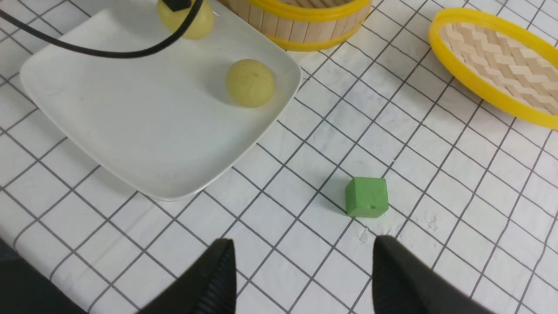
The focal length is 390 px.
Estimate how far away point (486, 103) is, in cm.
52.2
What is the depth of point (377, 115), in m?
0.488
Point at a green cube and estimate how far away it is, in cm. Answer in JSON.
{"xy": [367, 189], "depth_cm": 40.4}
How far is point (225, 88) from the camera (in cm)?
46.5
